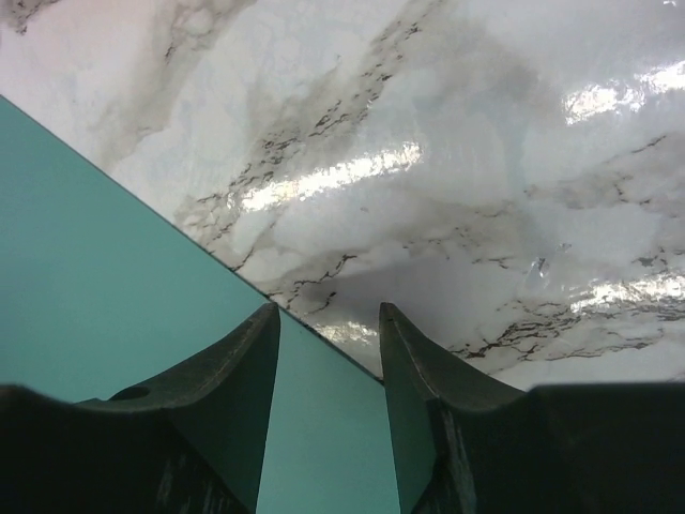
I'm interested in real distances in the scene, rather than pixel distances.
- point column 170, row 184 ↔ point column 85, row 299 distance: 84 mm.
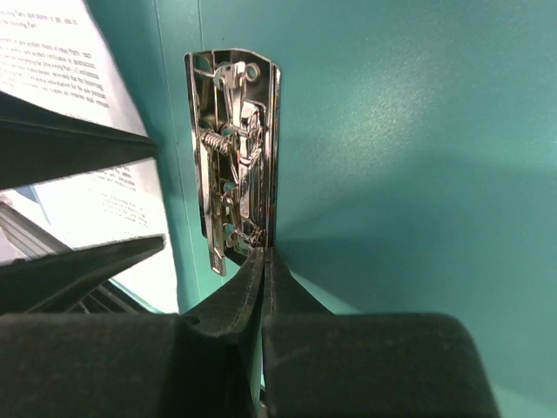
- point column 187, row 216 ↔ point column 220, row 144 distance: 54 mm.
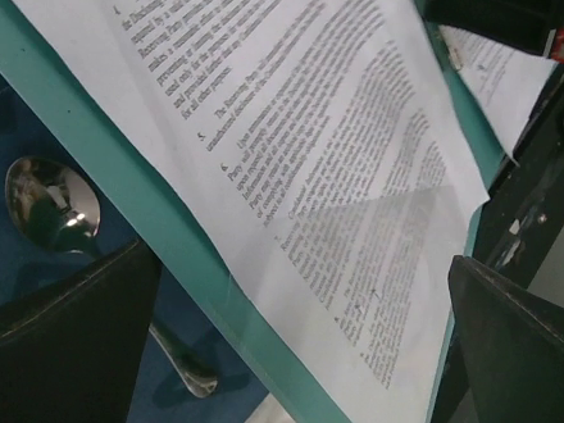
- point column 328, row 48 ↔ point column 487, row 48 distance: 192 mm.
